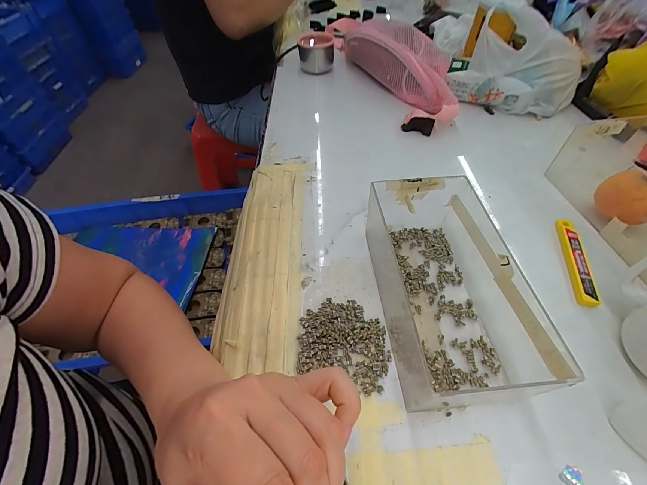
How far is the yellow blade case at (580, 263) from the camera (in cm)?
29.6
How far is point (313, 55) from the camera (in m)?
0.533
